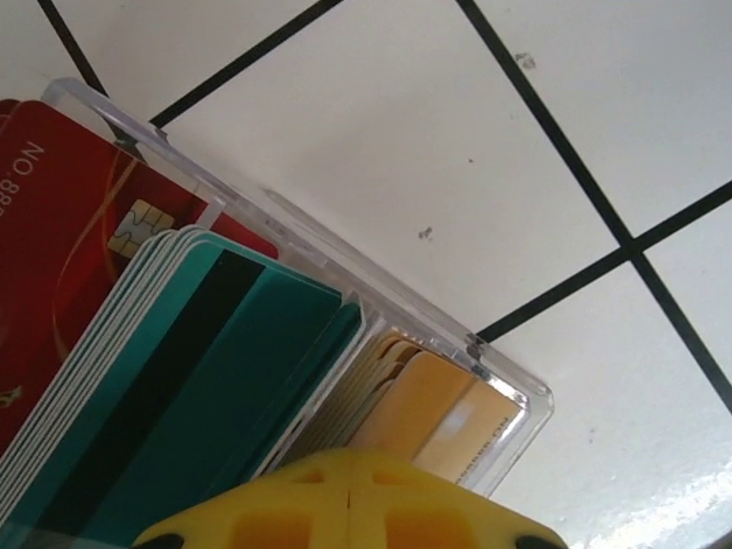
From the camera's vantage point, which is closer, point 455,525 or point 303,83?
point 455,525

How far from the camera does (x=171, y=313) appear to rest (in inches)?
3.29

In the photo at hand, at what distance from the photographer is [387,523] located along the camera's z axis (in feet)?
0.228

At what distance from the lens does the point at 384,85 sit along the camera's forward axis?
146 mm

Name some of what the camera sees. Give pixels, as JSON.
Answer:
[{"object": "clear box", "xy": [525, 406]}]

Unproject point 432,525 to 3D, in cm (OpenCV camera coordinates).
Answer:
(0.9, 3.4, 7.2)

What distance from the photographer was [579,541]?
0.461 ft

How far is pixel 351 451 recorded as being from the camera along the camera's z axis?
0.294 ft

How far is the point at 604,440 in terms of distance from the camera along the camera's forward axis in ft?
0.460

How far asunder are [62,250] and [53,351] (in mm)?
18

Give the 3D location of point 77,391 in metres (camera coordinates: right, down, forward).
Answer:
(-0.046, 0.018, 0.083)

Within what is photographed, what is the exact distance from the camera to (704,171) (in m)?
0.139

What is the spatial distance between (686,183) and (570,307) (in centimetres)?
4.2

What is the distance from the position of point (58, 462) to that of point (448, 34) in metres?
0.133

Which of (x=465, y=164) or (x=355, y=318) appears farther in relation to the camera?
(x=465, y=164)

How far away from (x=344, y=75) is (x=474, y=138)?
3.9 centimetres

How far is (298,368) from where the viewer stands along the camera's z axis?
97 mm

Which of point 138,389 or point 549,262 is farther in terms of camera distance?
point 549,262
